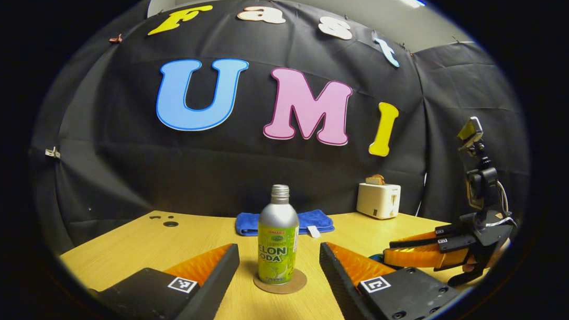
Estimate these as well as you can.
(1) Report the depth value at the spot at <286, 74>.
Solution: around 42.8 centimetres
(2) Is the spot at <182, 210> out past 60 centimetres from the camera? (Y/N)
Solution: N
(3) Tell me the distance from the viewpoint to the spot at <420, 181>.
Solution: around 59.3 centimetres
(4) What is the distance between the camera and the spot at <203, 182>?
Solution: around 40.8 centimetres
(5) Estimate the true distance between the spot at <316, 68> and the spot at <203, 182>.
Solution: around 50.5 centimetres
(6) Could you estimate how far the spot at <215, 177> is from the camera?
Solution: around 41.4 centimetres
